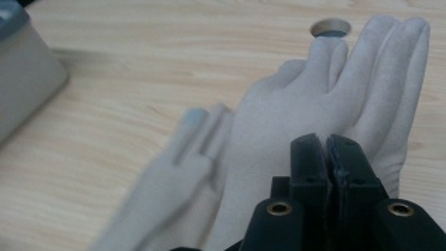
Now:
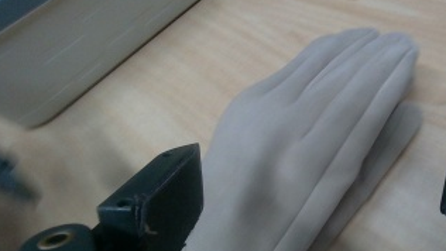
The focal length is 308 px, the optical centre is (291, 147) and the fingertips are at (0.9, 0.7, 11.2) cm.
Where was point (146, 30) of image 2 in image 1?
[2, 132]
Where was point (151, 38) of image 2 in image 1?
[8, 138]
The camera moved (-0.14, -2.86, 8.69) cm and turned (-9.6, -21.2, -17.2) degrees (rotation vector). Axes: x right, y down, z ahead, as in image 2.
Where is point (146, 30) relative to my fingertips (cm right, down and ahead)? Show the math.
In image 1: (2, 132)
Lens distortion: small
Corrected for the turn = (2, 132) rotated by (9.6, 21.2, 17.2) degrees = (179, 33)
Disparity in x = 179 − 146 = 33 px
Pixels from centre = 179 − 291 = -112 px
Depth = (focal length × move right − pixels from centre × move ahead) / disparity = (308 × (-0.14) − (-112) × 8.69) / 33 = (-43.12 − (-973.28)) / 33 = 930.16 / 33 = 28.2 cm
Right of the camera ≈ -13.5 cm
Down from the camera ≈ -10.9 cm
Offset = (right, down, depth) − fingertips = (-13.5, -10.9, 28.2) − (0.9, 0.7, 11.2) = (-14.4, -11.6, 17.0) cm
Between the fingers? no
